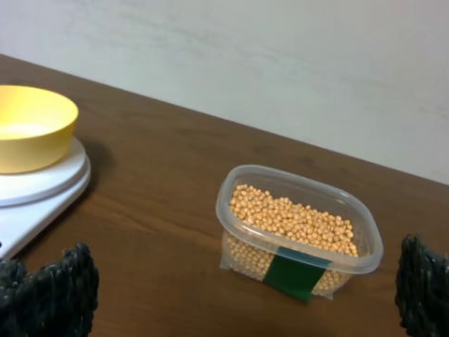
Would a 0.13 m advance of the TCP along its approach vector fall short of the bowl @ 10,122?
Yes
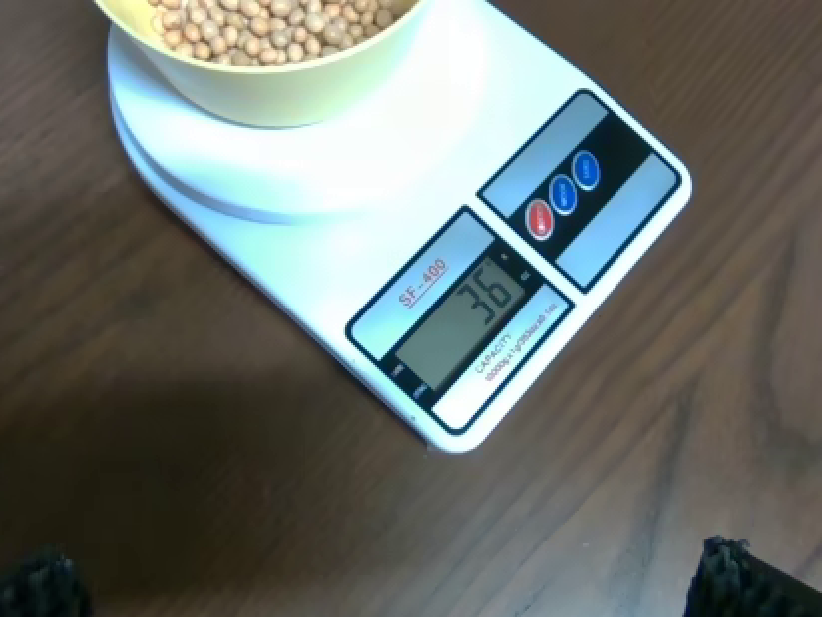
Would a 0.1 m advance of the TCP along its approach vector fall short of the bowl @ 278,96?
Yes
